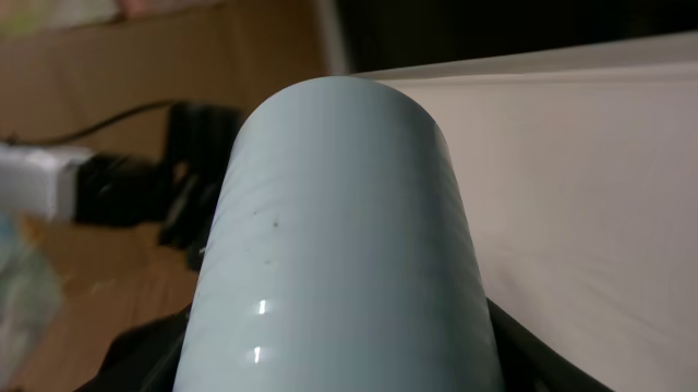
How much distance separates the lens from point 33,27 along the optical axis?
0.791 metres

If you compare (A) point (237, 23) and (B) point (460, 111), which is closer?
(B) point (460, 111)

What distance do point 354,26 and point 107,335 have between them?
0.900m

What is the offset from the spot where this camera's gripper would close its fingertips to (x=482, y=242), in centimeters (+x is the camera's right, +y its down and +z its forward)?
(20.2, 3.6, 42.6)

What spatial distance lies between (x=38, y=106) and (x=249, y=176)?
104.0 centimetres

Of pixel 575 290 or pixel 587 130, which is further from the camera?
pixel 575 290

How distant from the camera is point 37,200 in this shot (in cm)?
30.1

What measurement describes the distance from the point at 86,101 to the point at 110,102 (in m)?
0.050

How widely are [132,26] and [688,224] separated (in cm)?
106.7

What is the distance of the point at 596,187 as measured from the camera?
0.326 metres

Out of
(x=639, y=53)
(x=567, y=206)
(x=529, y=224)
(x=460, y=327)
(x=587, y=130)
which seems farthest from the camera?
(x=529, y=224)

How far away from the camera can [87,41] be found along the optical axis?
83.0 centimetres

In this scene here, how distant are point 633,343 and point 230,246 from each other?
1.378ft

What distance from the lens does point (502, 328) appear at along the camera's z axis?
0.077 m

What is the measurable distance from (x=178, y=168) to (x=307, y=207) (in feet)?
1.033

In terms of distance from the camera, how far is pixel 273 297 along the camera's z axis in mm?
61

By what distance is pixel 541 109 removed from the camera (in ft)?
1.181

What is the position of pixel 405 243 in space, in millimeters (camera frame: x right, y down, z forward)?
(12, 10, 69)

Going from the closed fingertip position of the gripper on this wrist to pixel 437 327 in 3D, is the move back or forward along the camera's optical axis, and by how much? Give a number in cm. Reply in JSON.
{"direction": "back", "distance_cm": 3.3}

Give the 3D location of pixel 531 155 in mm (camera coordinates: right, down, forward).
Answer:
(205, -43, 388)

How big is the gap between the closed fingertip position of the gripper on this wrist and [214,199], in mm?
211

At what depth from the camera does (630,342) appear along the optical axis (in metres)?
0.339

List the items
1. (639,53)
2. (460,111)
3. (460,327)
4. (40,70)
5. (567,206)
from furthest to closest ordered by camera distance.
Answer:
1. (40,70)
2. (460,111)
3. (567,206)
4. (639,53)
5. (460,327)

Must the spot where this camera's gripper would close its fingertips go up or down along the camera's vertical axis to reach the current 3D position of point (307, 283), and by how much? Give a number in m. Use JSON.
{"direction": "up", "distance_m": 0.019}

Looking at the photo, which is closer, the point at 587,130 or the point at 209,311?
the point at 209,311

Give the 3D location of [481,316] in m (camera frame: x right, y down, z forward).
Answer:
(0.028, 0.025, 0.072)

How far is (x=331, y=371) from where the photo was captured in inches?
2.11
